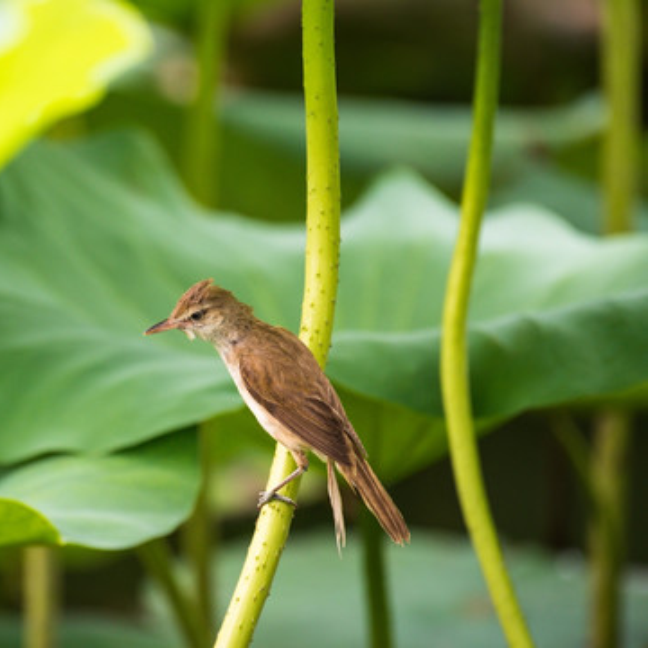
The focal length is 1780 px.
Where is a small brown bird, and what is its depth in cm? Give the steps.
Location: (285, 398)
Opposite edges: (193, 285), (405, 540)
Apparent size = √((405 − 193)² + (540 − 285)²) = 332 px
Real size ≈ 17.0 cm
Distance from the camera = focal length × real size / apparent size = 1780 × 17.0 / 332 = 91.1 cm
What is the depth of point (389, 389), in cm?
134.9
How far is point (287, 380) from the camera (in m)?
0.907
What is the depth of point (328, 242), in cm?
92.2
